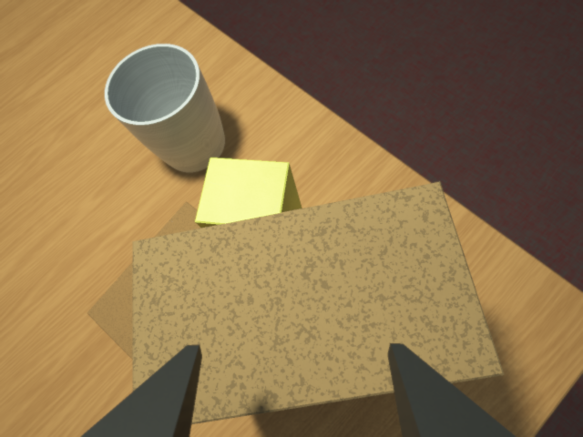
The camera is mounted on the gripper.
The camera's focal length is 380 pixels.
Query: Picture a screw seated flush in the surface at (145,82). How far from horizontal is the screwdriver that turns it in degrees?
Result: About 2 degrees
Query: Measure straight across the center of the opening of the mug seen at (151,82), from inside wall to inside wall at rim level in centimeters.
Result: About 8 centimetres
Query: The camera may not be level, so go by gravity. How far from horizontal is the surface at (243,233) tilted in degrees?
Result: About 0 degrees
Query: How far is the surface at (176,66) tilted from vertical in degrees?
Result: About 1 degree
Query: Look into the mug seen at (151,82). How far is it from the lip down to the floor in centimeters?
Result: About 10 centimetres
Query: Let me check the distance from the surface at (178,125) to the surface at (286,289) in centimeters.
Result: About 22 centimetres
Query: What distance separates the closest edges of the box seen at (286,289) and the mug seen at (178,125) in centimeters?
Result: About 14 centimetres
